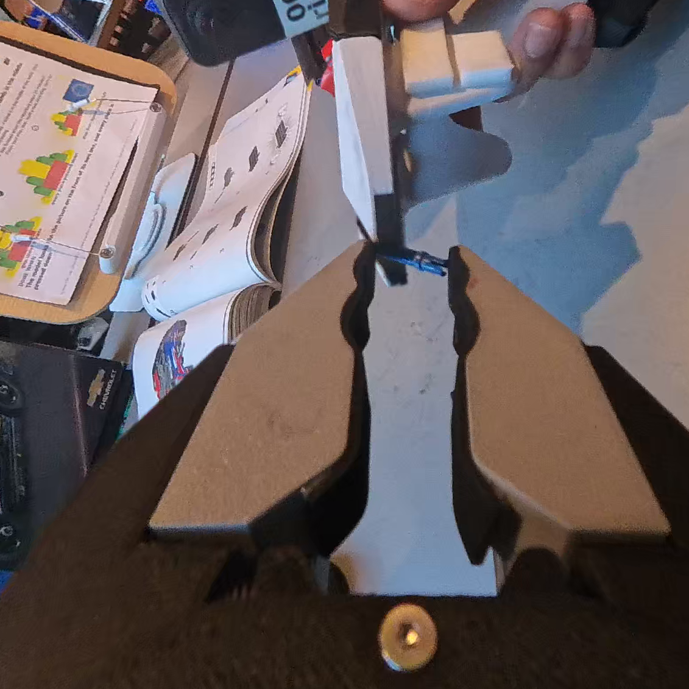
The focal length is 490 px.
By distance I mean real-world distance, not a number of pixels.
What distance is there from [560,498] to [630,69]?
0.23m

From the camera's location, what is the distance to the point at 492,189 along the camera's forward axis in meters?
0.26

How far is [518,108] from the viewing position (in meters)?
0.25

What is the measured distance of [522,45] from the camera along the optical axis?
0.558ft

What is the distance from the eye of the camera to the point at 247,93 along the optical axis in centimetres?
59.7

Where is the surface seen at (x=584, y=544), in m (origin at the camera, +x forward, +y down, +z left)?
(0.062, 0.025, -0.031)

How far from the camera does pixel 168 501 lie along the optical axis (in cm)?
7.4

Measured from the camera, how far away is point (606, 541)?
0.201 feet

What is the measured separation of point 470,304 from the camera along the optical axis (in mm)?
101

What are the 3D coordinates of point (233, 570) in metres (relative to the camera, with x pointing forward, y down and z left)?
(0.067, 0.027, 0.013)

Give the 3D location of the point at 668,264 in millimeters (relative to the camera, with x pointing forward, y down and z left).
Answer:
(176, -32, -131)

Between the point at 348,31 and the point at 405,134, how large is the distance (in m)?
0.05

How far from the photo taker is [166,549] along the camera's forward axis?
6.9 centimetres

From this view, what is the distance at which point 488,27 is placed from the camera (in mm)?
222

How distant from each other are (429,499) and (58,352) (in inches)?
20.01

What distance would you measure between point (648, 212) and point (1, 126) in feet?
2.16
